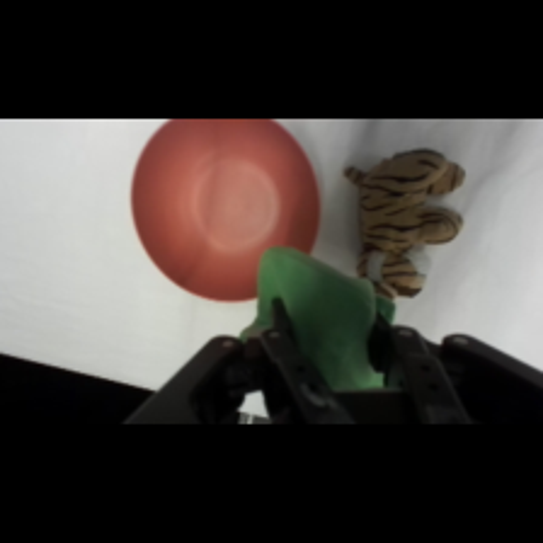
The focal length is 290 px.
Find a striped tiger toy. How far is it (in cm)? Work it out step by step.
Position in the image: (406, 219)
Opposite edges: (402, 153), (419, 288)
Size in pixels = sqrt((419 - 402)^2 + (288 - 153)^2) = 136 px
Actual size: about 12.0 cm
Depth = focal length * actual size / size in pixels = 290 * 12.0 / 136 = 25.6 cm
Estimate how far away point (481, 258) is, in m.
0.304
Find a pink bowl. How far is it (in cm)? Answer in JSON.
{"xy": [224, 207], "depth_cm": 32.0}
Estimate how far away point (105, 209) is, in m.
0.343
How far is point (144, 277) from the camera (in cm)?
36.0
